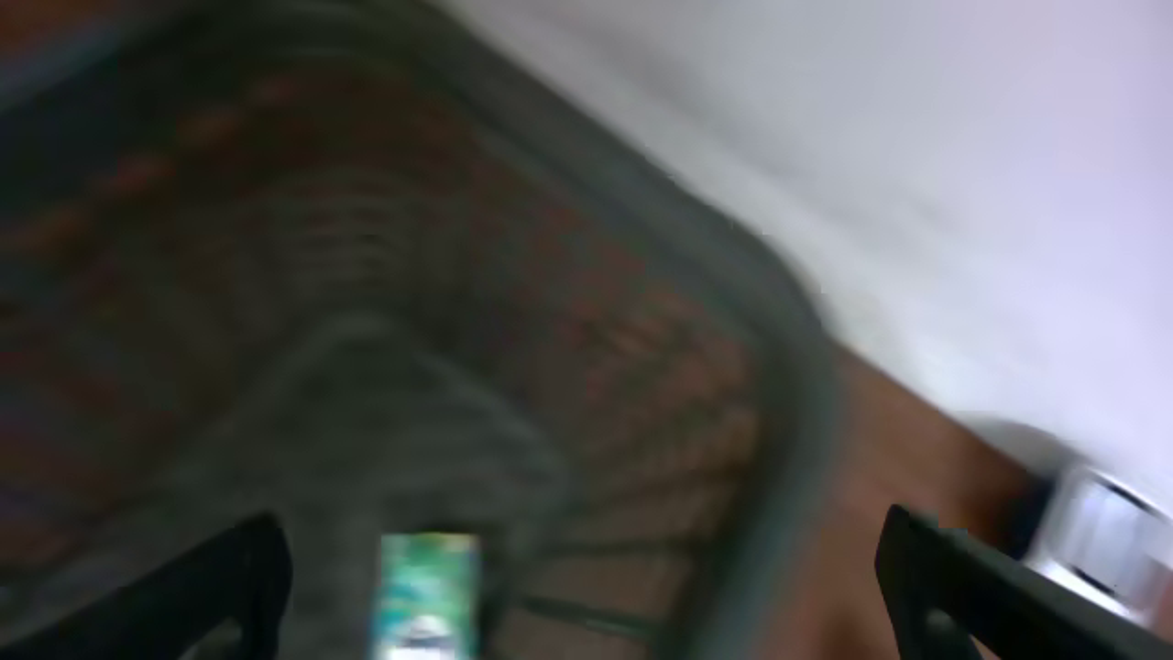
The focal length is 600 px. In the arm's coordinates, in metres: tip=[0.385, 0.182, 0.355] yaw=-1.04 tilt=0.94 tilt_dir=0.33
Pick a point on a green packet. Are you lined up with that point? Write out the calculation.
Green packet: pixel (426, 598)
Spot straight below the gripper: (451, 598)
Error right in the image ≈ -0.015 m
Error up in the image ≈ 0.000 m
Image right, in the arm's axes = (cos(yaw), sin(yaw)) = (cos(-1.04), sin(-1.04)) = (0.506, -0.862)
Image up, in the arm's axes = (-sin(yaw), cos(yaw)) = (0.862, 0.506)
Move = error right * image right + error up * image up = -0.015 * (0.506, -0.862) + 0.000 * (0.862, 0.506) = (-0.008, 0.013) m
Target = tip + move = (0.385, 0.182) + (-0.008, 0.013) = (0.377, 0.195) m
Distance to move = sqrt((-0.008)^2 + 0.013^2) = 0.015 m
Lined up (within 0.02 m)? 0.015 < 0.02, so yes
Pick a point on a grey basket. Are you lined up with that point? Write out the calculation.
Grey basket: pixel (356, 272)
Spot straight below the gripper: (451, 598)
Error right in the image ≈ -0.086 m
Error up in the image ≈ 0.192 m
Image right, in the arm's axes = (cos(yaw), sin(yaw)) = (cos(-1.04), sin(-1.04)) = (0.506, -0.862)
Image up, in the arm's axes = (-sin(yaw), cos(yaw)) = (0.862, 0.506)
Move = error right * image right + error up * image up = -0.086 * (0.506, -0.862) + 0.192 * (0.862, 0.506) = (0.122, 0.171) m
Target = tip + move = (0.385, 0.182) + (0.122, 0.171) = (0.507, 0.353) m
Distance to move = sqrt(0.122^2 + 0.171^2) = 0.210 m
Lined up (within 0.02 m)? 0.210 >= 0.02, so no
